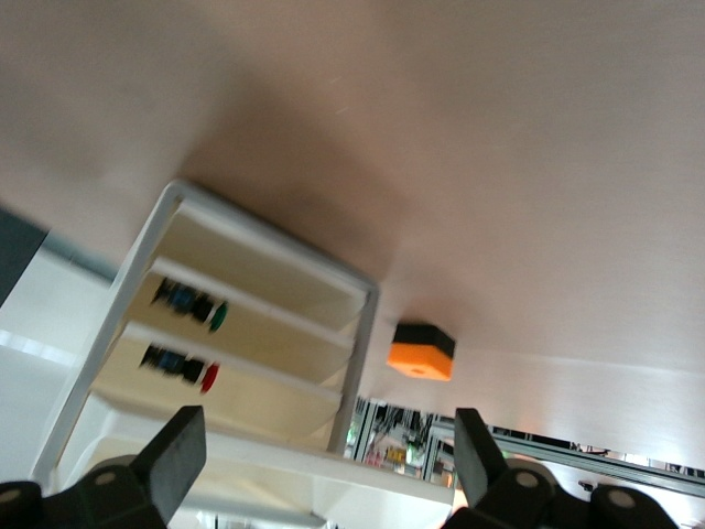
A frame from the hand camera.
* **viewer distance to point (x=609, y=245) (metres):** 0.349
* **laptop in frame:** No.
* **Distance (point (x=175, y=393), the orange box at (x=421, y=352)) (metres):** 0.342
